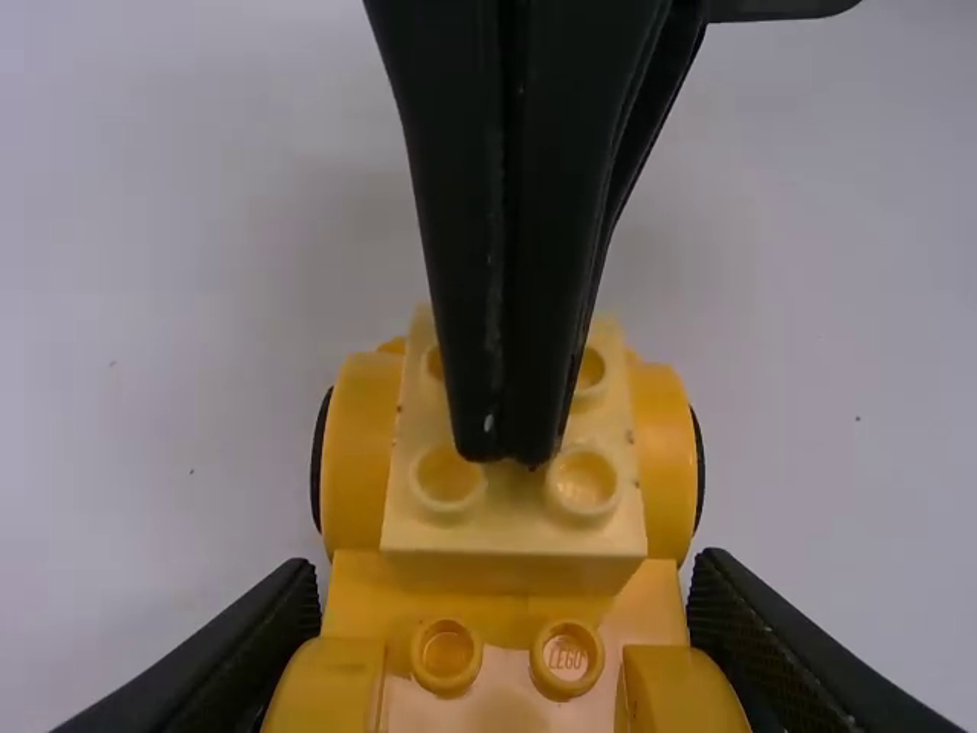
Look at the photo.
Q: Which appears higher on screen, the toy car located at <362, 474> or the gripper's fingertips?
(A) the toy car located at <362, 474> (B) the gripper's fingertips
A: A
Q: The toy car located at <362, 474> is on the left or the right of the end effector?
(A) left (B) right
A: A
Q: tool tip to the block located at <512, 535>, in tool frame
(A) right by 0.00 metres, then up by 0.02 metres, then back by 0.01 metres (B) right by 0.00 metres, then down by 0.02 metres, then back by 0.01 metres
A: A
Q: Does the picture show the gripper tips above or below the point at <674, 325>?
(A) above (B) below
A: B
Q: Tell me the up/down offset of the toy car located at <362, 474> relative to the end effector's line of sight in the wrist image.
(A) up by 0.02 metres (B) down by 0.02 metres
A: A
